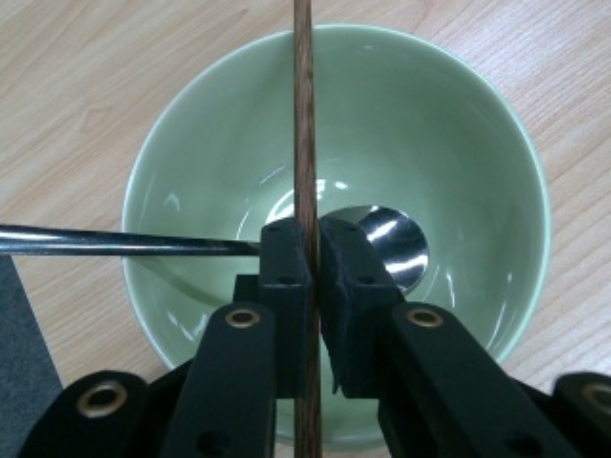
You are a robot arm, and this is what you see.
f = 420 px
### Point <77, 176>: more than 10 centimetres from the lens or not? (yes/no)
Yes.

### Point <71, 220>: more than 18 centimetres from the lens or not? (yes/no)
Yes.

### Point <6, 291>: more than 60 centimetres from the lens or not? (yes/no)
Yes.

